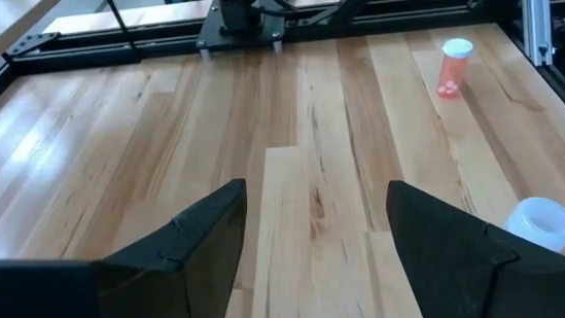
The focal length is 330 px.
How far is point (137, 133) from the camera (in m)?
0.41
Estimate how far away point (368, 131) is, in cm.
36.3
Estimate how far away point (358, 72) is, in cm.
43.7
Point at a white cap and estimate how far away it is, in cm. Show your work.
Position in the image: (457, 48)
Opposite edges: (443, 48), (472, 48)
Size in pixels = 472 - 443 = 29 px
Actual size ≈ 2.9 cm
Depth = focal length · actual size / size in pixels = 330 · 2.9 / 29 = 33.0 cm
